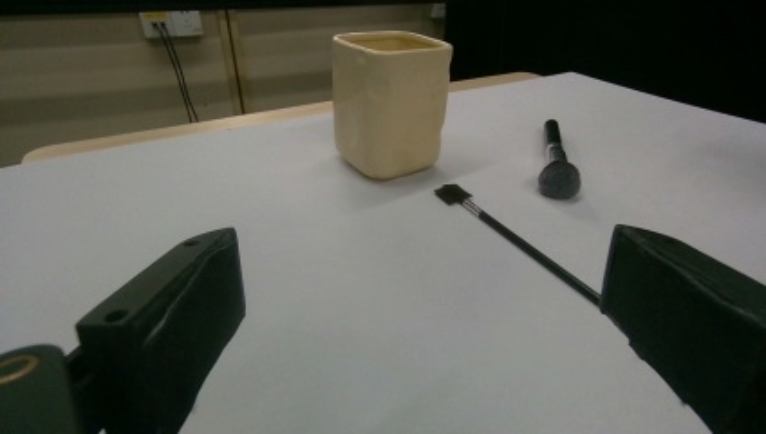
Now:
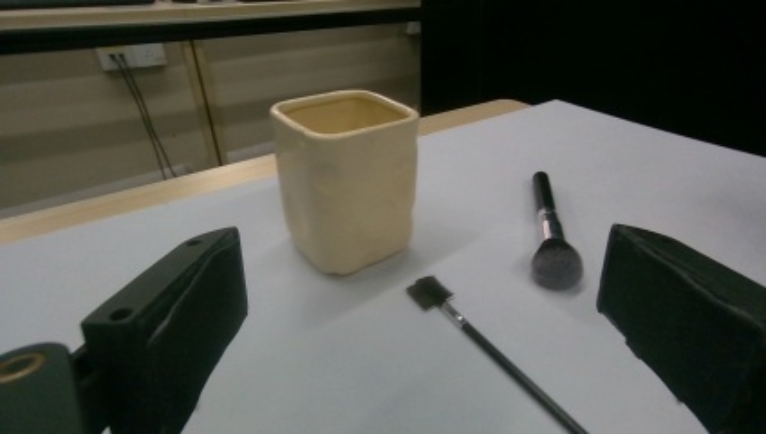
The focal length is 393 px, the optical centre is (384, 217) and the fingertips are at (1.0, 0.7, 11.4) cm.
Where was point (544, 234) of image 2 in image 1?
[550, 159]
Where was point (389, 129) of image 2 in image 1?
[431, 53]
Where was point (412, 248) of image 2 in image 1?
[439, 167]
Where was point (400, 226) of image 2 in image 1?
[431, 143]
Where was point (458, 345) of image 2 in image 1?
[476, 227]
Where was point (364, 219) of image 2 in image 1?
[404, 129]
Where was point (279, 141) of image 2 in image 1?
[338, 62]
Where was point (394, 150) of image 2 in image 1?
[433, 74]
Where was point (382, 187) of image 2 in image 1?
[420, 103]
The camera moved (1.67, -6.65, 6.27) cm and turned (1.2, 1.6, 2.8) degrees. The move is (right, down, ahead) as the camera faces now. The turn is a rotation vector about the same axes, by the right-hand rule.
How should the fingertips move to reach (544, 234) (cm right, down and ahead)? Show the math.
Match in image 1: (550, 159)
Lens distortion: small
Corrected for the turn = (550, 159) rotated by (-1.2, -1.6, -2.8) degrees = (534, 160)
Parallax in y = 160 - 234 = -74 px
Pixels from centre = 160 - 217 = -57 px
Depth = (focal length * move down - pixels from centre * move ahead) / parallax = (393 * (-6.65) - (-57) * 6.27) / (-74) = (-2613.45 - (-357.39)) / (-74) = -2256.06 / (-74) = 30.5 cm
Right of the camera = (x - centre x) * depth / focal length = (544 - 384) * 30.5 / 393 = 12.4 cm
Down from the camera = (y - centre y) * depth / focal length = (234 - 217) * 30.5 / 393 = 1.3 cm
From the fingertips = (right, down, depth) - fingertips = (12.4, 1.3, 30.5) - (1.0, 0.7, 11.4) = (11.4, 0.6, 19.1) cm
Would closing now pinch that exact spot? no
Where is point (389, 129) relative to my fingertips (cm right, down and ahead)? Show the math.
Match in image 1: (431, 53)
Lens distortion: small
Corrected for the turn = (431, 53) rotated by (-1.2, -1.6, -2.8) degrees = (412, 61)
Parallax in y = 61 - 129 = -68 px
Pixels from centre = 61 - 217 = -156 px
Depth = (focal length * move down - pixels from centre * move ahead) / parallax = (393 * (-6.65) - (-156) * 6.27) / (-68) = (-2613.45 - (-978.12)) / (-68) = -1635.33 / (-68) = 24.0 cm
Right of the camera = (x - centre x) * depth / focal length = (389 - 384) * 24.0 / 393 = 0.3 cm
Down from the camera = (y - centre y) * depth / focal length = (129 - 217) * 24.0 / 393 = -5.4 cm
From the fingertips = (right, down, depth) - fingertips = (0.3, -5.4, 24.0) - (1.0, 0.7, 11.4) = (-0.7, -6.1, 12.6) cm
Would closing now pinch that exact spot? no
